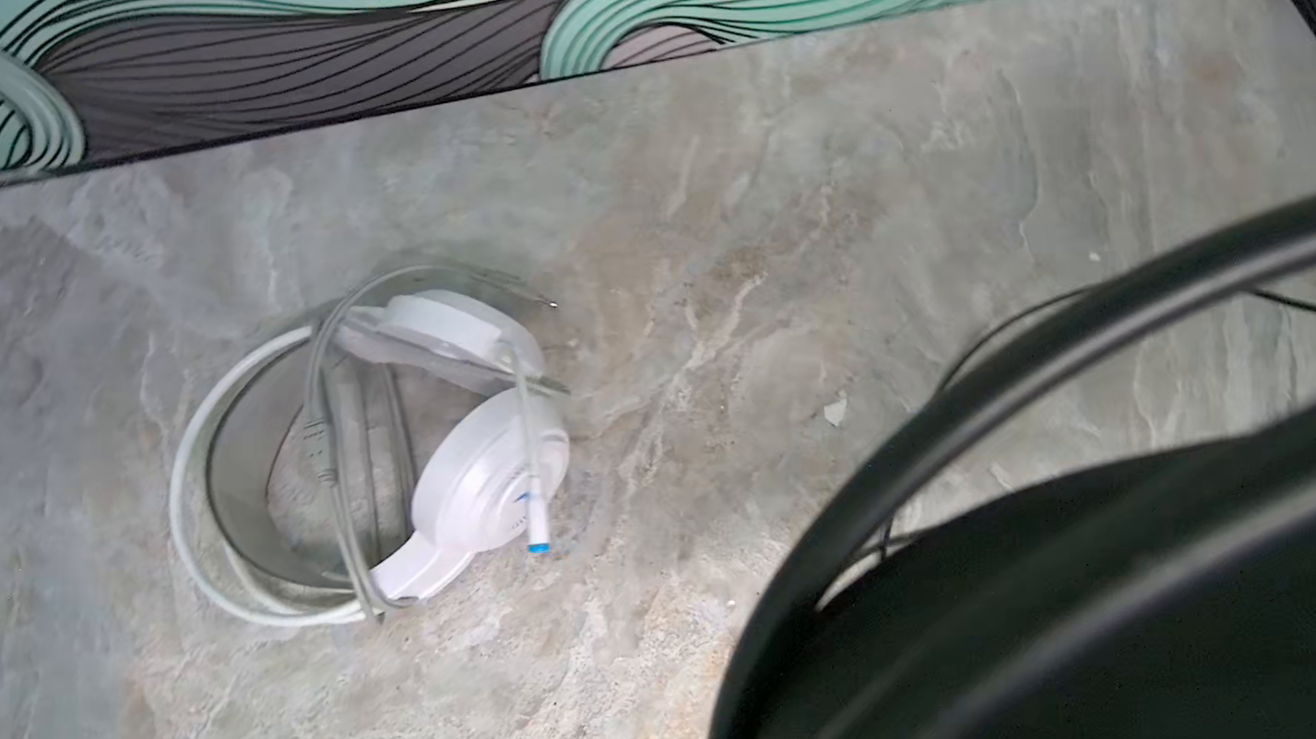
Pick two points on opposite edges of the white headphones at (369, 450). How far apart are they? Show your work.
True span ≈ 22.9 cm
Edge pixels: (171, 529), (548, 379)
Span in pixels = sqrt((548 - 171)^2 + (529 - 379)^2) = 406 px
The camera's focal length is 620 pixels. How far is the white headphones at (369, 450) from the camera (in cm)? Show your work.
Depth = focal length * true span / span in pixels = 620 * 22.9 / 406 = 35.0 cm
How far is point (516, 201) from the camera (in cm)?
46.8
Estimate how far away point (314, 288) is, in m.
0.438
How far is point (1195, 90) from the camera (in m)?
0.547
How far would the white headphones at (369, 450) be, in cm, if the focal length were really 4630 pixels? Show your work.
Depth = focal length * true span / span in pixels = 4630 * 22.9 / 406 = 261.2 cm
